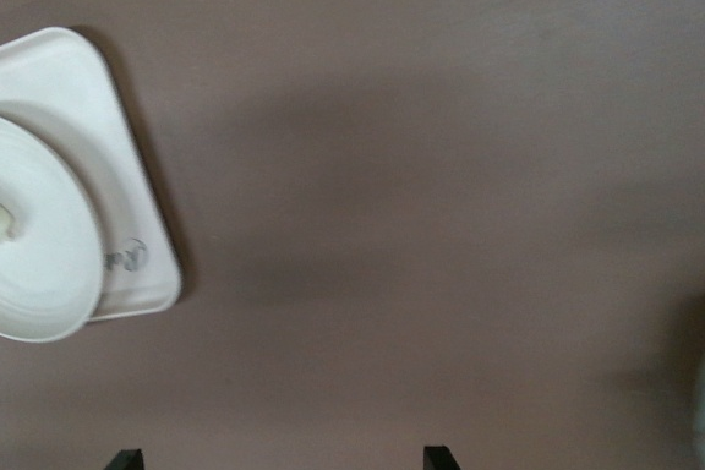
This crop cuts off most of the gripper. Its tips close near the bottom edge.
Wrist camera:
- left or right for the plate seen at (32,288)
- Looks like left.
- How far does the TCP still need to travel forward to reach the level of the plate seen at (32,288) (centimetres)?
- 27cm more.
